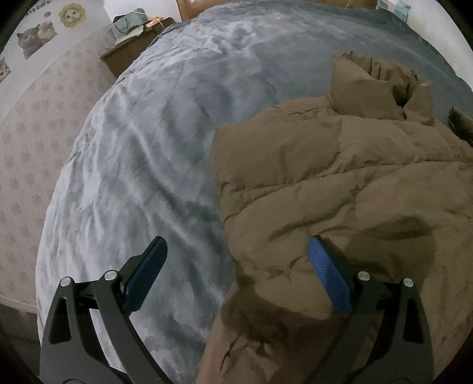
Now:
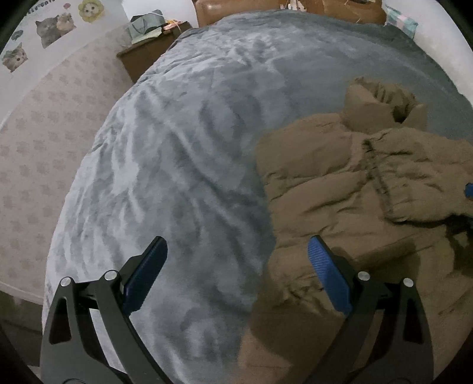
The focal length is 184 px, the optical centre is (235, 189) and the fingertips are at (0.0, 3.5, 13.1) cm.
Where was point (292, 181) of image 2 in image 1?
[251, 194]
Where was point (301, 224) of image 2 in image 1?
[263, 254]
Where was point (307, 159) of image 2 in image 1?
[273, 161]
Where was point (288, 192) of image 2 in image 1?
[246, 209]
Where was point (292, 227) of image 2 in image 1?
[252, 256]
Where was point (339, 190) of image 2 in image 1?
[321, 202]
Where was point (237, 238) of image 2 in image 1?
[193, 262]
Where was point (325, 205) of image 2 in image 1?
[300, 226]
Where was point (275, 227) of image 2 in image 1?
[233, 254]
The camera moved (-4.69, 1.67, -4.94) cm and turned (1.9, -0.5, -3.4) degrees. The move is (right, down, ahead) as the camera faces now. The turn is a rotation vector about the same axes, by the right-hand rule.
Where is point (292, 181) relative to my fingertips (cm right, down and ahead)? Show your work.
Same point in image 1: (251, 194)
Lens distortion: small
With the camera's turn undone = (251, 194) rotated by (-1.9, 0.5, 3.4) degrees = (252, 201)
Disparity in x = 252 - 292 = -40 px
Pixels from centre = 252 - 235 = 17 px
Depth = (focal length * move right - pixels from centre * move ahead) / disparity = (184 * (-4.69) - 17 * (-4.94)) / (-40) = (-862.96 - (-83.98)) / (-40) = -778.98 / (-40) = 19.5 cm
Right of the camera: about 6.2 cm
Down from the camera: about -0.9 cm
From the fingertips = (right, down, depth) - fingertips = (6.2, -0.9, 19.5) - (0.0, 3.5, 13.1) = (6.2, -4.4, 6.4) cm
Is that point where the fingertips would close? no
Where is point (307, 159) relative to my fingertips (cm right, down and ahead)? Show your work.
Same point in image 1: (273, 161)
Lens distortion: too large to triangulate
Depth: about 18.5 cm
Right of the camera: about 7.6 cm
Down from the camera: about -3.2 cm
From the fingertips = (right, down, depth) - fingertips = (7.6, -3.2, 18.5) - (0.0, 3.5, 13.1) = (7.6, -6.7, 5.4) cm
Is that point where the fingertips would close? no
